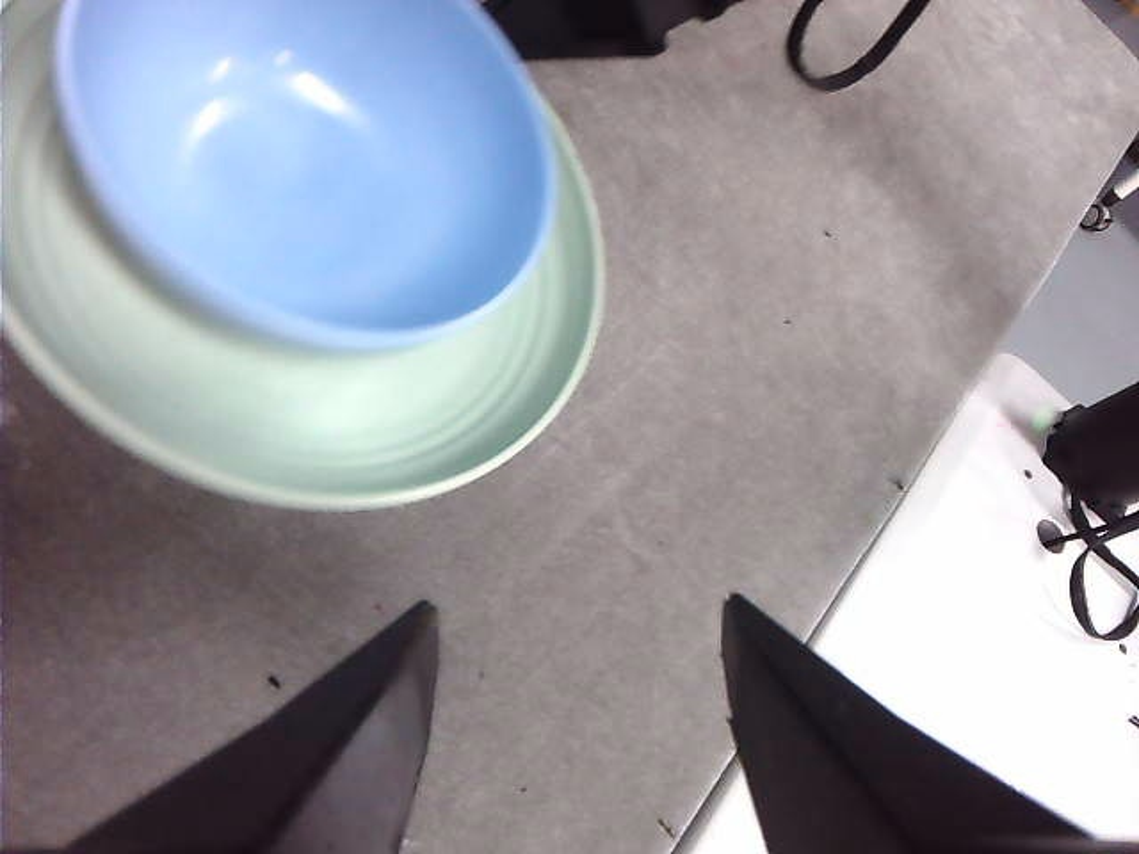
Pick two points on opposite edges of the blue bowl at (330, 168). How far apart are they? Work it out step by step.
Actual span ≈ 14.3 cm
Opposite edges: (84, 174), (554, 174)
Apparent span = 554 − 84 = 470 px
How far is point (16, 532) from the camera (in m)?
0.271
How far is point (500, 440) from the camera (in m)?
0.290
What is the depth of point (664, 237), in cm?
44.1
